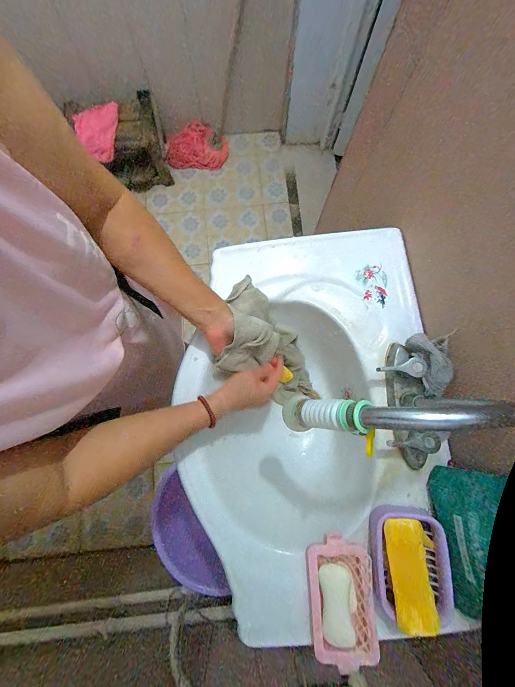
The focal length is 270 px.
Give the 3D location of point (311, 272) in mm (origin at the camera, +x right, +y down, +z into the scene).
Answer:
(95, -123, 469)

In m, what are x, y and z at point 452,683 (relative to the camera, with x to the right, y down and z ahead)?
(0.342, 0.595, 0.470)

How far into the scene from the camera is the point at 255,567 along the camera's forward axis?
394mm

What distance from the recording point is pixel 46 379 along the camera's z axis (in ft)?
0.76

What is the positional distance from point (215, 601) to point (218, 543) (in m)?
0.45

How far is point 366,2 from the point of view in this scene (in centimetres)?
83.4

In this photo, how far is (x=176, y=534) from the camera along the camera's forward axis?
810 mm

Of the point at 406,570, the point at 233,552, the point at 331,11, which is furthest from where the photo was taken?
the point at 331,11

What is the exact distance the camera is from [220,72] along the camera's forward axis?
1.15 metres

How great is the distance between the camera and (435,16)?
76.3 cm

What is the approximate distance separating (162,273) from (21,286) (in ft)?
0.57

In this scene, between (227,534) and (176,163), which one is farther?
(176,163)

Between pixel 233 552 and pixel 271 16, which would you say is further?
pixel 271 16

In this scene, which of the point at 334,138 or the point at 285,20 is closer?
the point at 285,20

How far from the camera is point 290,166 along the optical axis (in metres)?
1.43

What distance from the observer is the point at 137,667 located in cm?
54.0

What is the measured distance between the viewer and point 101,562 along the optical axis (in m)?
0.81

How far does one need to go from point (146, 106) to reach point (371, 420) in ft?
5.01

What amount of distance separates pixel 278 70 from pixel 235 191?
49.1cm

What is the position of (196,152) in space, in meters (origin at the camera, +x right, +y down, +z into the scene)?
(-0.303, -0.943, 1.327)

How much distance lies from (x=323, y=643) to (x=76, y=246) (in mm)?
537

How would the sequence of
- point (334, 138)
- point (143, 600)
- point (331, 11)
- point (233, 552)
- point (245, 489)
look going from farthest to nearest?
point (334, 138)
point (331, 11)
point (143, 600)
point (245, 489)
point (233, 552)

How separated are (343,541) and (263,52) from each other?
1.66 m
